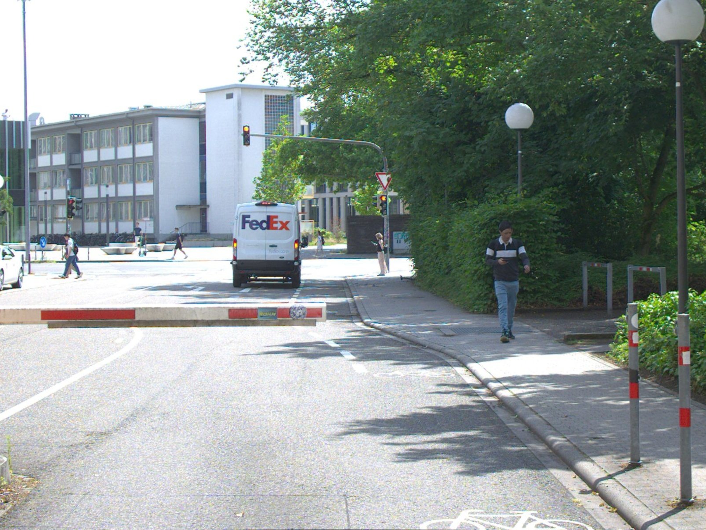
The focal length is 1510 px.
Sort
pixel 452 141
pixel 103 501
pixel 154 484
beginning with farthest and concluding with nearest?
pixel 452 141, pixel 154 484, pixel 103 501

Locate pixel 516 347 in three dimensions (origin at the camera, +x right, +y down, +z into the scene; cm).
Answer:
(214, 108, 1988)

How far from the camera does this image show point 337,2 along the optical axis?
1999 inches

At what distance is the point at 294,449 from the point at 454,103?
26394 mm

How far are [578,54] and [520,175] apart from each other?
8.62 metres

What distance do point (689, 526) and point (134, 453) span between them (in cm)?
427

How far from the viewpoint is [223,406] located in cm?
1381

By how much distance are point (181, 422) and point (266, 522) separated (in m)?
4.59

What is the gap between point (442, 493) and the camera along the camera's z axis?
29.9 ft

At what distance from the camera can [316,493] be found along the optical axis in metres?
9.03

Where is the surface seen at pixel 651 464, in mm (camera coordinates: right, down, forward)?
(1922, 1278, 9780)

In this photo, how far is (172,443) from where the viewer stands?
1135cm

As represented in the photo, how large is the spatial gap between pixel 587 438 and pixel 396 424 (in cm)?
199

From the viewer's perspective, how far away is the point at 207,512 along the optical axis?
27.5 ft

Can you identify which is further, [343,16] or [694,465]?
[343,16]

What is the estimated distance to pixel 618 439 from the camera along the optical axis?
433 inches

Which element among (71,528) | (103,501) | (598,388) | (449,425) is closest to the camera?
(71,528)

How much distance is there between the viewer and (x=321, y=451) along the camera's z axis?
35.4 feet

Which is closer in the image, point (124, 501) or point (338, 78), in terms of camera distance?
point (124, 501)

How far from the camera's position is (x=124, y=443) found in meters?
11.2

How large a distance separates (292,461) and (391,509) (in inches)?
68.5

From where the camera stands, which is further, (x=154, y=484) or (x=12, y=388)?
(x=12, y=388)

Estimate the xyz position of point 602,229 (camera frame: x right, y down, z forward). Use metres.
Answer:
(5.89, -0.83, 35.80)
